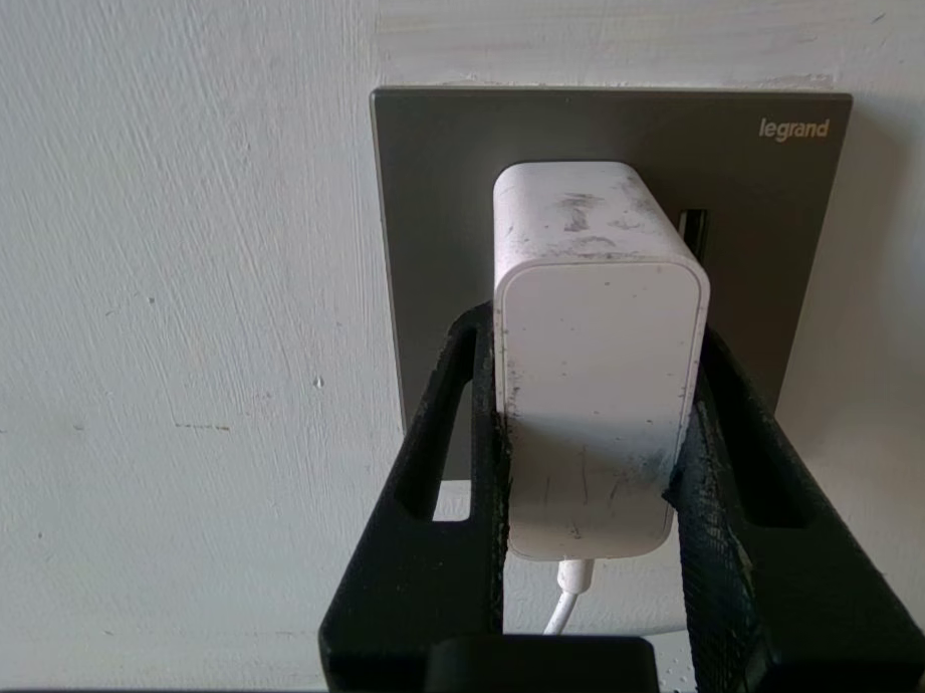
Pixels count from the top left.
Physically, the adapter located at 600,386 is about 7.3 centimeters in length.
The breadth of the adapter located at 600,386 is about 3.0 centimeters.
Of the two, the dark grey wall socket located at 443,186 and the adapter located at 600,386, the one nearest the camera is the adapter.
